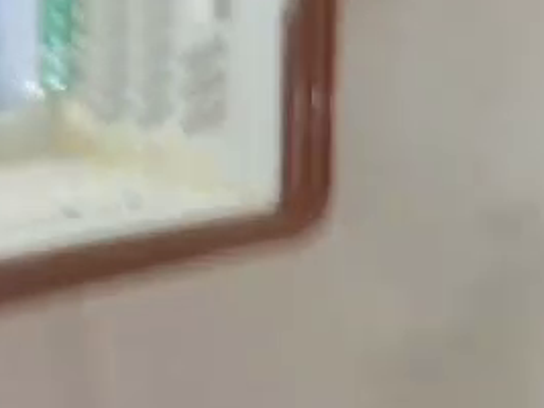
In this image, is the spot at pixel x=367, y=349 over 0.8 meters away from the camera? No.
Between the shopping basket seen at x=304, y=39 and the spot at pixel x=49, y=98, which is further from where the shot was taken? The spot at pixel x=49, y=98, it's more distant.
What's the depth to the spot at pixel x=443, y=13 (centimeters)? Approximately 55.9 centimeters.
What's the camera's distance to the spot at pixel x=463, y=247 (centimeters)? I'd say 62.4 centimeters.
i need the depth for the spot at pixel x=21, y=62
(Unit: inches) The camera is 14.4 inches from the spot at pixel x=21, y=62.
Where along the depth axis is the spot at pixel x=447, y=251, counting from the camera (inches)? Maybe 24.1 inches.
